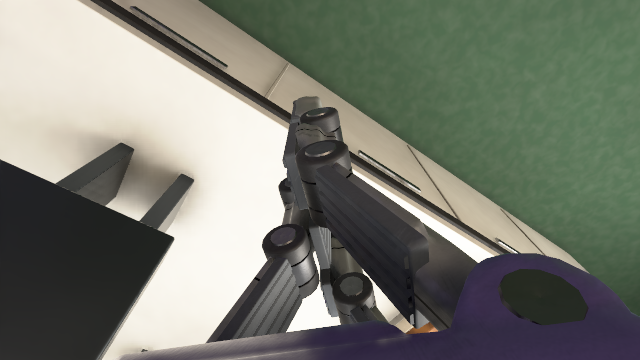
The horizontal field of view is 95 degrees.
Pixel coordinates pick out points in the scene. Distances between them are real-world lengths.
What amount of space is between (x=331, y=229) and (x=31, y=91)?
410mm

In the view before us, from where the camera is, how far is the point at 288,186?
124 mm

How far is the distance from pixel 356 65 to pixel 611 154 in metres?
1.265

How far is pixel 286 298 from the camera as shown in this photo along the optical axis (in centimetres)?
8.8

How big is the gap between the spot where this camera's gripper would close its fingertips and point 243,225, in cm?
28.7

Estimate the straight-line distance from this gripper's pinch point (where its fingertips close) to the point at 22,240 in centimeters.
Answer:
15.8

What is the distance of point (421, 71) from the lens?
1197 mm

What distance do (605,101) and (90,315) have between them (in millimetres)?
1773

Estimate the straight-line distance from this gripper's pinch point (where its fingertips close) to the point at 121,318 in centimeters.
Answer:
12.8

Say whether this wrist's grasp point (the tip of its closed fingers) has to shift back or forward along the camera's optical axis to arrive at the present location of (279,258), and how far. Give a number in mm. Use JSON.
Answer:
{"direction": "back", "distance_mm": 59}

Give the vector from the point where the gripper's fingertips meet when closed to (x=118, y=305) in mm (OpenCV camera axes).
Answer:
(-108, 68, 13)

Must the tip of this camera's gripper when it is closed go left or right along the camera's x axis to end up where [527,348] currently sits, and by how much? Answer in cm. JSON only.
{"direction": "right", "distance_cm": 1.9}

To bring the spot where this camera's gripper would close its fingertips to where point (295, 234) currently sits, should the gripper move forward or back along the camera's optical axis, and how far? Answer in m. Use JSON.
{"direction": "back", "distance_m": 0.053}

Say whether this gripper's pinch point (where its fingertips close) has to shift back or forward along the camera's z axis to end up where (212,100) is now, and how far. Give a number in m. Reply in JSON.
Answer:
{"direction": "forward", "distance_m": 0.178}

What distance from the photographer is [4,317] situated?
0.134 meters

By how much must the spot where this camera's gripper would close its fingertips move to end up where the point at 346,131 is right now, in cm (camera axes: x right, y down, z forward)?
(7.6, -13.8, 70.1)

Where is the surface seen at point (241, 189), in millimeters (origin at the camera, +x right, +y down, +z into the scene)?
(-100, 12, 379)

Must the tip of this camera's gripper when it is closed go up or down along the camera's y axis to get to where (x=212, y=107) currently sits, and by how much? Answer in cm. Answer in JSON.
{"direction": "up", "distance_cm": 8.0}

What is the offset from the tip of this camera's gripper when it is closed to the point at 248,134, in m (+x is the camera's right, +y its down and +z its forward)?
(-0.082, -0.053, 0.197)

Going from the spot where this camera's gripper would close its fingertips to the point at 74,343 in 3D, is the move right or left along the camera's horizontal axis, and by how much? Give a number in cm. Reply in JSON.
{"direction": "left", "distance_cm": 11.6}
